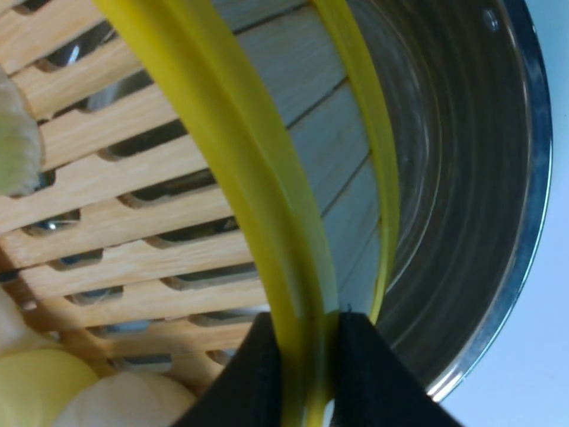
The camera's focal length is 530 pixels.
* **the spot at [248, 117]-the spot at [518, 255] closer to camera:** the spot at [248, 117]
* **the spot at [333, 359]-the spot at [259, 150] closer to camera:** the spot at [259, 150]
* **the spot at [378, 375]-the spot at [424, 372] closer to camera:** the spot at [378, 375]
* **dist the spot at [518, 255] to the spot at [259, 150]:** 6.2 inches
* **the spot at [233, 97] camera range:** 3.1 inches
